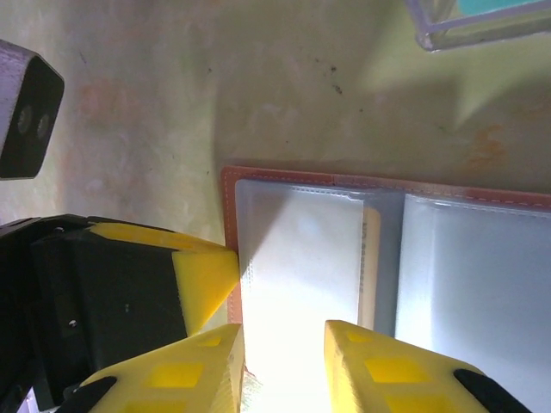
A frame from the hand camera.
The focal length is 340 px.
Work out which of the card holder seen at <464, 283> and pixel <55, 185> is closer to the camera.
card holder seen at <464, 283>

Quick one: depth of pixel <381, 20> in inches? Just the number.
4.0

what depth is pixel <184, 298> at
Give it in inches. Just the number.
4.9

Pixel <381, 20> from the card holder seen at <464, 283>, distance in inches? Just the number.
3.2

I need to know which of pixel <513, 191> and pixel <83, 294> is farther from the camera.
pixel <83, 294>

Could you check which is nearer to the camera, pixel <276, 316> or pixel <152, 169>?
pixel <276, 316>

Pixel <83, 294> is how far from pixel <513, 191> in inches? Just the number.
5.5

